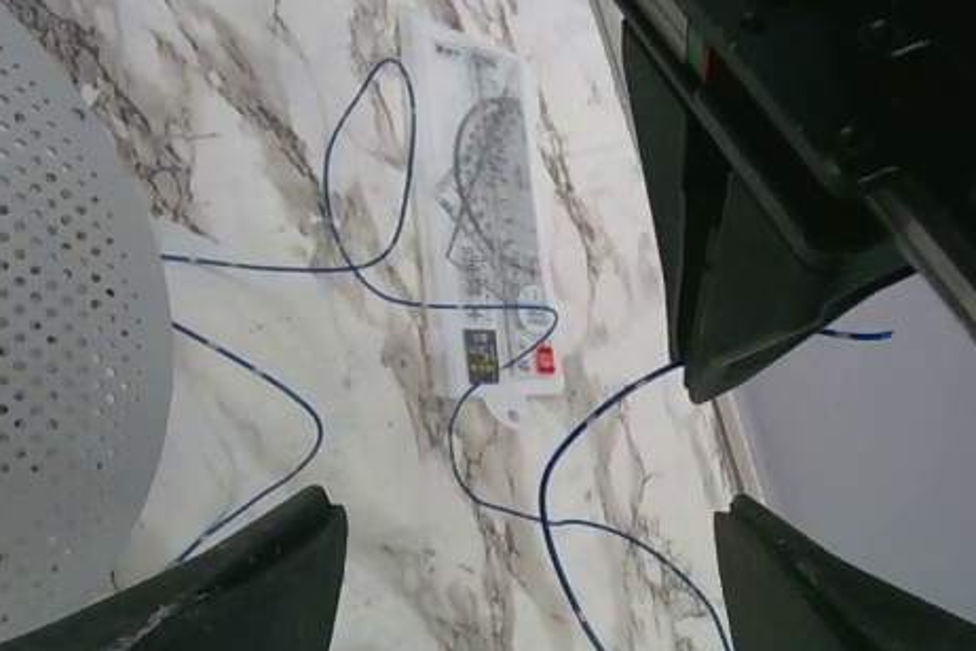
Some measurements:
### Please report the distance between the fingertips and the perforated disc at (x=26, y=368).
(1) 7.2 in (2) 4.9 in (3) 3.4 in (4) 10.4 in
(2) 4.9 in

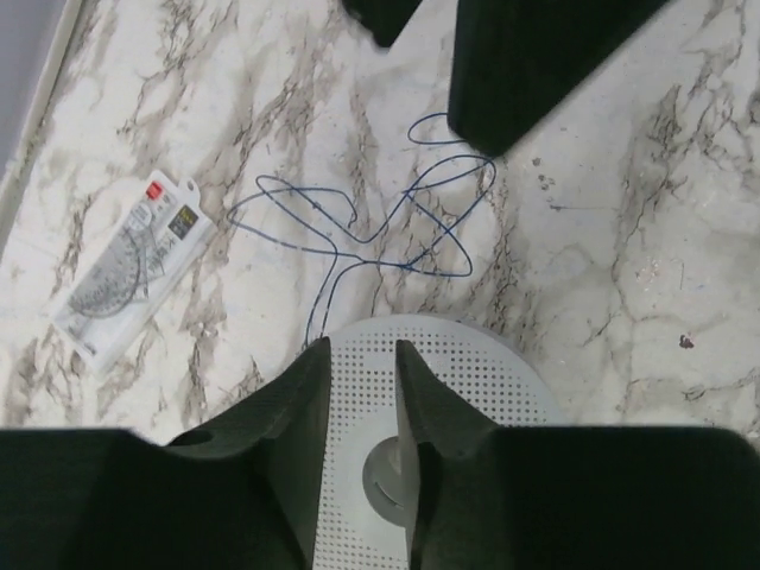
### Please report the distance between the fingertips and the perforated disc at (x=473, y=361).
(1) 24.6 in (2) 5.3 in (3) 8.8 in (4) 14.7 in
(2) 5.3 in

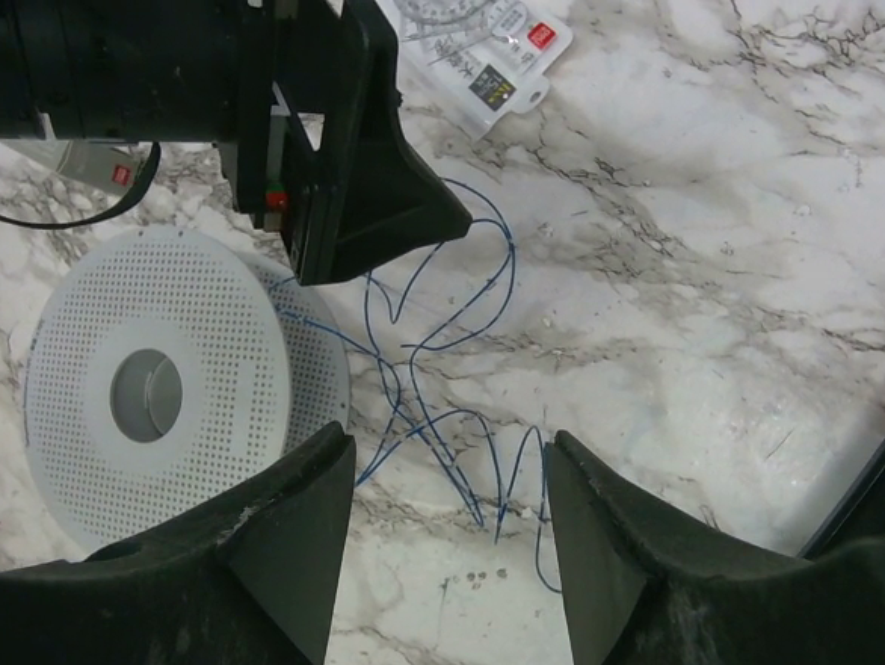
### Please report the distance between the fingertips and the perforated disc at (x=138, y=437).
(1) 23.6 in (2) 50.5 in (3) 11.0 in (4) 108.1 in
(3) 11.0 in

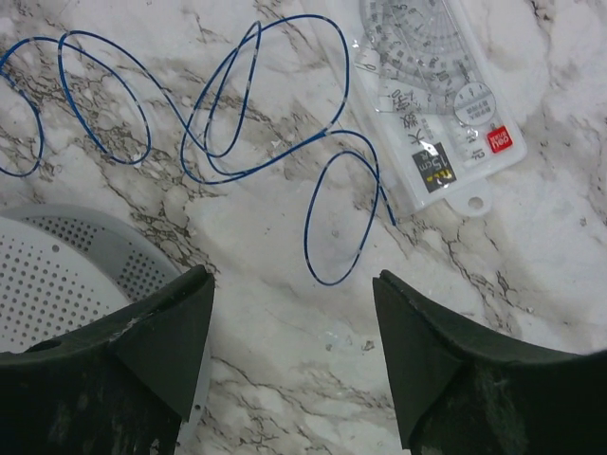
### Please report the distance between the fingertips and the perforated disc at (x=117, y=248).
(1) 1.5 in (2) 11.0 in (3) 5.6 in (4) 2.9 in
(3) 5.6 in

